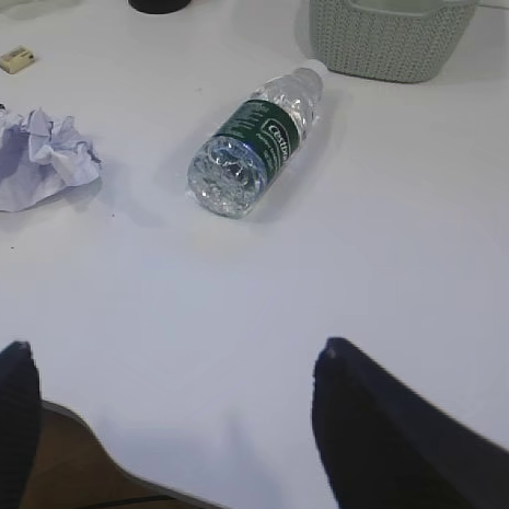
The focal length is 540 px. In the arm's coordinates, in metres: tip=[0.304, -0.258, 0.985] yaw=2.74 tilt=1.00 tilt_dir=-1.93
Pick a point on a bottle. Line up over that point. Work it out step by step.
Bottle: pixel (243, 158)
Where the gripper would land: (189, 498)
Error right in the picture ≈ 0.047 m
Error up in the picture ≈ 0.222 m
Picture right, in the arm's axes = (cos(yaw), sin(yaw)) = (cos(2.74), sin(2.74)) = (-0.920, 0.391)
Picture up, in the arm's axes = (-sin(yaw), cos(yaw)) = (-0.391, -0.920)
Move = error right × picture right + error up × picture up = 0.047 × (-0.920, 0.391) + 0.222 × (-0.391, -0.920) = (-0.130, -0.186) m
New position = tip + move = (0.304, -0.258) + (-0.130, -0.186) = (0.174, -0.444) m
Distance to move = √((-0.130)² + (-0.186)²) = 0.227 m
Lined up before moving (within 0.02 m)? 0.227 ≥ 0.02, so no
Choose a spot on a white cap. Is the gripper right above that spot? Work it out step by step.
White cap: pixel (313, 65)
Where the gripper would land: (189, 498)
Error right in the picture ≈ 0.123 m
Error up in the picture ≈ 0.355 m
Picture right, in the arm's axes = (cos(yaw), sin(yaw)) = (cos(2.74), sin(2.74)) = (-0.920, 0.391)
Picture up, in the arm's axes = (-sin(yaw), cos(yaw)) = (-0.391, -0.920)
Move = error right × picture right + error up × picture up = 0.123 × (-0.920, 0.391) + 0.355 × (-0.391, -0.920) = (-0.252, -0.279) m
New position = tip + move = (0.304, -0.258) + (-0.252, -0.279) = (0.052, -0.537) m
Distance to move = √((-0.252)² + (-0.279)²) = 0.376 m
Lined up (within 0.02 m)? 0.376 ≥ 0.02, so no
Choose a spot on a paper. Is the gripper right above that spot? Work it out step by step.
Paper: pixel (19, 161)
Where the gripper would land: (189, 498)
Error right in the picture ≈ -0.132 m
Error up in the picture ≈ 0.251 m
Picture right, in the arm's axes = (cos(yaw), sin(yaw)) = (cos(2.74), sin(2.74)) = (-0.920, 0.391)
Picture up, in the arm's axes = (-sin(yaw), cos(yaw)) = (-0.391, -0.920)
Move = error right × picture right + error up × picture up = -0.132 × (-0.920, 0.391) + 0.251 × (-0.391, -0.920) = (0.023, -0.283) m
New position = tip + move = (0.304, -0.258) + (0.023, -0.283) = (0.327, -0.541) m
Distance to move = √(0.023² + (-0.283)²) = 0.284 m
Lined up (within 0.02 m)? 0.284 ≥ 0.02, so no
